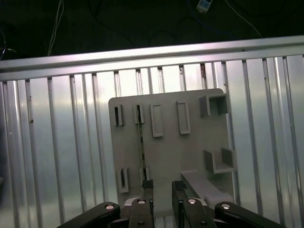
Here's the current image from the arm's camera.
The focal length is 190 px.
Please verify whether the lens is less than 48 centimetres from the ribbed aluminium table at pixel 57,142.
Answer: Yes.
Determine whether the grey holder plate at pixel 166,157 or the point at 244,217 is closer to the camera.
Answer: The point at 244,217.
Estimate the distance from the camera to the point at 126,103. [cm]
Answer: 33.2 centimetres.
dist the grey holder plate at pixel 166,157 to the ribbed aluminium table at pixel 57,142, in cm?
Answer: 19.6 centimetres.
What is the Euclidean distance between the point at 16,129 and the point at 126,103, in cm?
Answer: 20.1 centimetres.
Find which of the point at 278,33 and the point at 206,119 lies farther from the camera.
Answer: The point at 278,33.
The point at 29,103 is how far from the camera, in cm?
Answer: 33.7 centimetres.
